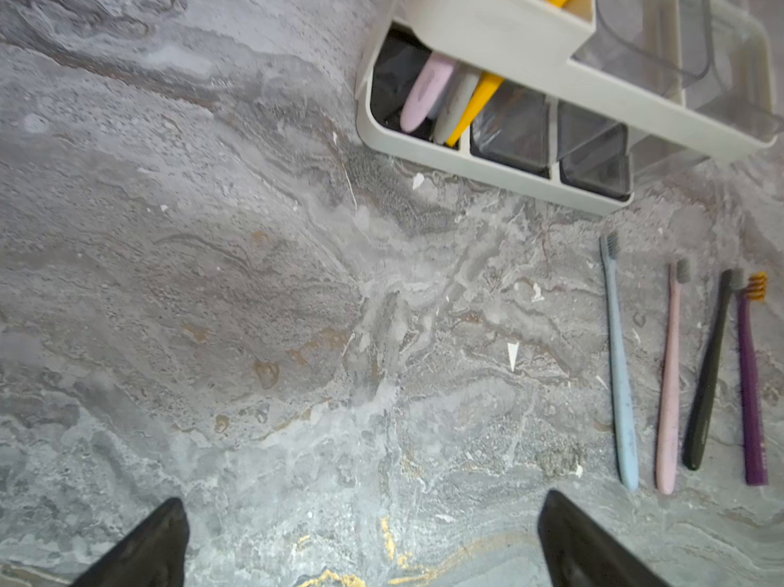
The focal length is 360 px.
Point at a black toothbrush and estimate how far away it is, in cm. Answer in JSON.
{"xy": [698, 426], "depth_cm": 29.1}
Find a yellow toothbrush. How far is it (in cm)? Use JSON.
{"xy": [479, 100], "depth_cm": 20.6}
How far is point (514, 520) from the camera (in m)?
0.234
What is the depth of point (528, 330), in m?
0.258
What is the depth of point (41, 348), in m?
0.170
